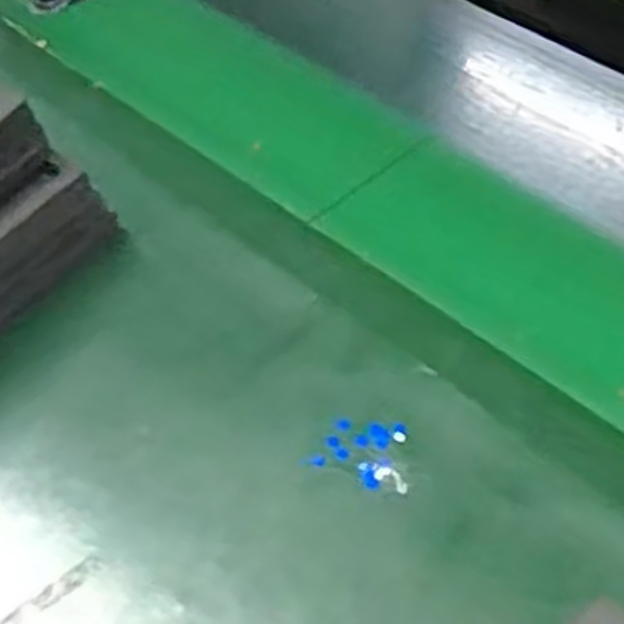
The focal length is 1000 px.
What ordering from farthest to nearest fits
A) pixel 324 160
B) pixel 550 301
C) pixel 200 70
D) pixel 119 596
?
1. pixel 200 70
2. pixel 324 160
3. pixel 550 301
4. pixel 119 596

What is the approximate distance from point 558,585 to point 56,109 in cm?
47.2

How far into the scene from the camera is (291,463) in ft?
1.791

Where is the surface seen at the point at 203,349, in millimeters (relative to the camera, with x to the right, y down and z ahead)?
(-59, 20, 587)

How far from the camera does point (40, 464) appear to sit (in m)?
0.560

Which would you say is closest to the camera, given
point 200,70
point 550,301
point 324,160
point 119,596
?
point 119,596

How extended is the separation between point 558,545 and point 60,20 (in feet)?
1.943

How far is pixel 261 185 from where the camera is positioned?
2.239 ft

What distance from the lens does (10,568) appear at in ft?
1.732

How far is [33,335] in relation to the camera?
0.612 meters

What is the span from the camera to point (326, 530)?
52.6 centimetres

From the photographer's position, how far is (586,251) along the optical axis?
641mm

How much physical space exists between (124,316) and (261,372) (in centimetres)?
9.3

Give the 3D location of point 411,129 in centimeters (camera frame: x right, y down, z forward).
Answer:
(7.3, -13.5, 73.1)

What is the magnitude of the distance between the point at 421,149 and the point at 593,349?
0.213 metres

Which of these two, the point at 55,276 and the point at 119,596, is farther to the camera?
the point at 55,276

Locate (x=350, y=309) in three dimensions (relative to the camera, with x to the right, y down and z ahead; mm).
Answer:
(24, -2, 602)

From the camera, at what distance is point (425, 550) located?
1.673ft

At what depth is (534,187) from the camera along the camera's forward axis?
0.682 m

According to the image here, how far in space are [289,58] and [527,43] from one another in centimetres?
19.4

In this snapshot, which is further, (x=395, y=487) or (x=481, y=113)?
(x=481, y=113)

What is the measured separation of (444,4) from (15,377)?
17.97 inches

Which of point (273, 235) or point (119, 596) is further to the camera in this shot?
point (273, 235)
